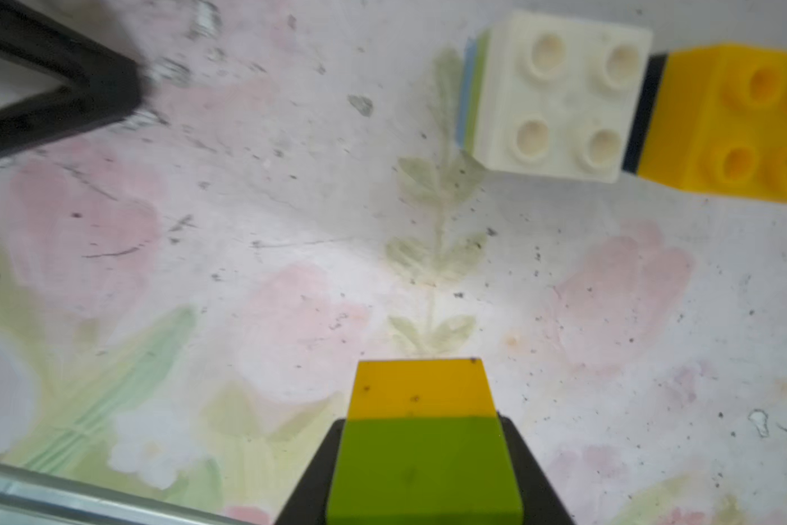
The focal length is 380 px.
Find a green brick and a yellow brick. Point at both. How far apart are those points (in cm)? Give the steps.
Green brick: pixel (424, 506), depth ≈ 6.2 cm
Yellow brick: pixel (443, 387), depth ≈ 8.5 cm
Difference across the image ≈ 1.0 cm
Depth difference = 8.5 − 6.2 = 2.3 cm
Total distance = √(difference across the image² + depth difference²) = √(1.0² + 2.3²) = 2.5 cm
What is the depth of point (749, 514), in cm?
20.4
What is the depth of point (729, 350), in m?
0.174
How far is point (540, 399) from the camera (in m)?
0.177
